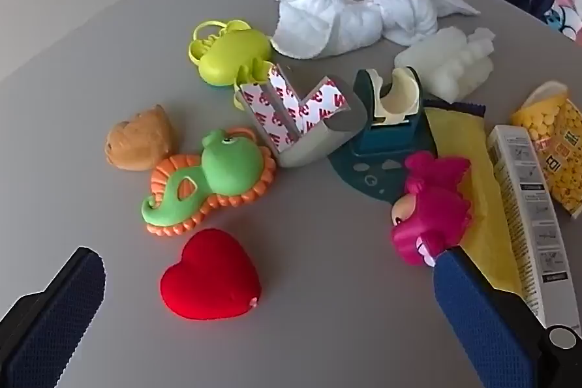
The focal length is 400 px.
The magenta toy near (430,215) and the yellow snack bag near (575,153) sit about 15.0 centimeters from each other.
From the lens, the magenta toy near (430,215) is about 18.3 centimeters away.
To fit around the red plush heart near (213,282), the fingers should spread 4.2 centimeters.
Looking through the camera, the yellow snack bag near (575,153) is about 22.8 centimeters away.
